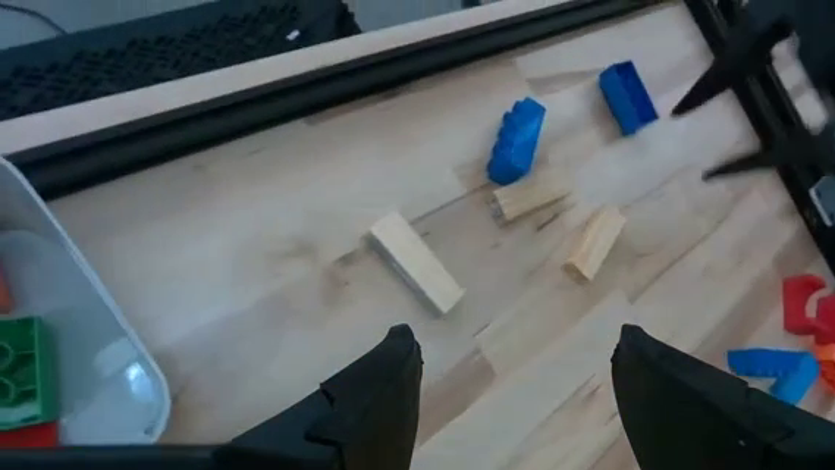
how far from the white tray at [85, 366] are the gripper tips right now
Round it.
The gap is 24 centimeters.

